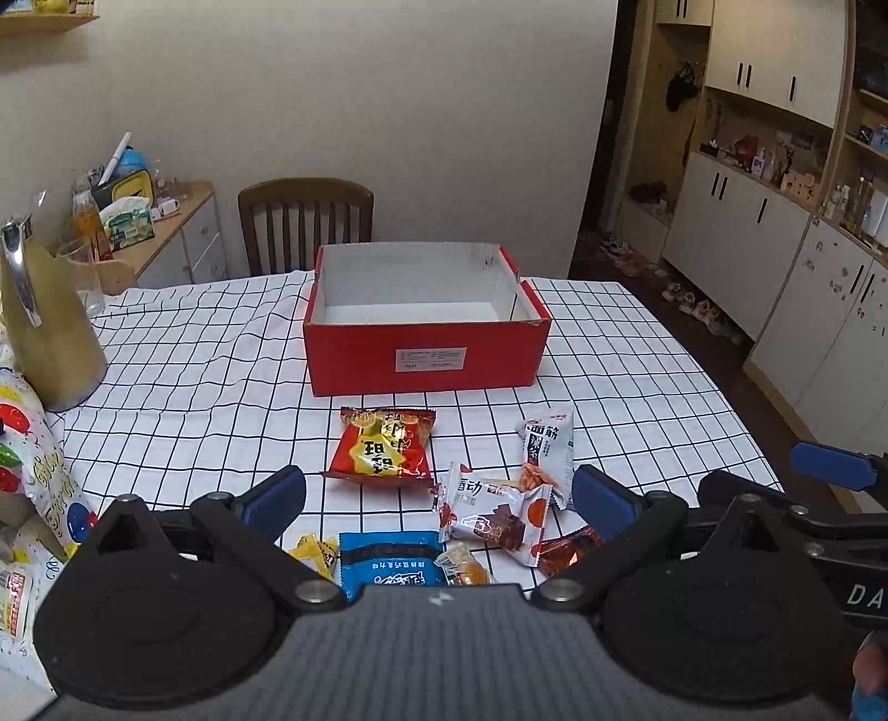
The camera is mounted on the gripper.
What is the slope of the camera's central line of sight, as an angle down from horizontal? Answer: 40 degrees.
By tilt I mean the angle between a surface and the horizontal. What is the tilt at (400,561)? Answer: 11 degrees.
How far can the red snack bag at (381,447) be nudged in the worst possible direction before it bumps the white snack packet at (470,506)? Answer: 11 millimetres.
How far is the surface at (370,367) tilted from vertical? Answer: 3 degrees.
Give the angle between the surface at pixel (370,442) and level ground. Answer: 16 degrees.
